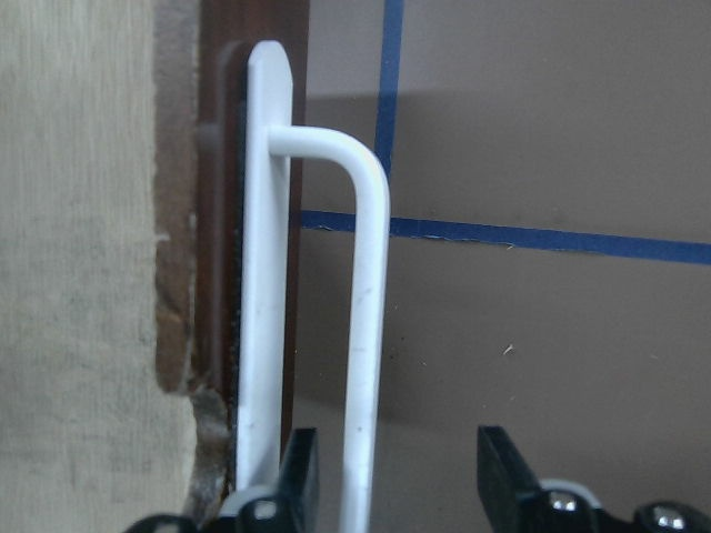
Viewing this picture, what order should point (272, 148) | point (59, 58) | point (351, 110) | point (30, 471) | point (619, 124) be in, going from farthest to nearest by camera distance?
point (351, 110), point (619, 124), point (30, 471), point (59, 58), point (272, 148)

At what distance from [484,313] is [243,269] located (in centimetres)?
16.7

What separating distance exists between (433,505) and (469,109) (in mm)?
216

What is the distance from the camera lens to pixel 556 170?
25.2 cm

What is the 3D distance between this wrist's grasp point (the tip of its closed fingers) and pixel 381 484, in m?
0.150

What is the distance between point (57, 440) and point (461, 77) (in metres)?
0.248

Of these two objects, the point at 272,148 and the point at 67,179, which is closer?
the point at 272,148

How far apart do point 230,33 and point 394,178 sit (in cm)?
15.8

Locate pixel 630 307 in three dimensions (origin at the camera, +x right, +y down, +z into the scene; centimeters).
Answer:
(13.1, 2.1, 25.0)

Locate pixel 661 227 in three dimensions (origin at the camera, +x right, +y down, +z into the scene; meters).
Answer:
(0.142, -0.017, 0.243)

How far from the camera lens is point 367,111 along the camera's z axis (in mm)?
274

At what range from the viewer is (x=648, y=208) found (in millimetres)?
243

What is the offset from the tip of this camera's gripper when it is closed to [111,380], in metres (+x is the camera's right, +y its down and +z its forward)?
(-0.111, -0.013, 0.047)

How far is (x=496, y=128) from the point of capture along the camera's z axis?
257 mm

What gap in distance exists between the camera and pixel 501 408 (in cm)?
27.1

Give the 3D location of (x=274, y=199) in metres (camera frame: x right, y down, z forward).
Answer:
(-0.023, -0.017, 0.138)

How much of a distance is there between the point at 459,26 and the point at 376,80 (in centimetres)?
4.9

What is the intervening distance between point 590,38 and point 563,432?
19.5cm

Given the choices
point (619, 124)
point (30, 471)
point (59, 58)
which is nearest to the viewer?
point (59, 58)

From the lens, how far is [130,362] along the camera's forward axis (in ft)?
0.666

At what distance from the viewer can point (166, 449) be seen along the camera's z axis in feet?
0.665

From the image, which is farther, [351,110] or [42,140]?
[351,110]

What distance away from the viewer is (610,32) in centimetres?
23.9

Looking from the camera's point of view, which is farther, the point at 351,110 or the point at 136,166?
the point at 351,110

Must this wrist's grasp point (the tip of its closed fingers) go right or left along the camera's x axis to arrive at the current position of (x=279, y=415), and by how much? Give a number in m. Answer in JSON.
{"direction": "left", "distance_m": 0.034}

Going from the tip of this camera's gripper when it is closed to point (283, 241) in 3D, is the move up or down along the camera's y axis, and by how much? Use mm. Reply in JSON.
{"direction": "up", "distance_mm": 66}

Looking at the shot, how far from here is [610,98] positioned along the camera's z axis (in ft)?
0.795
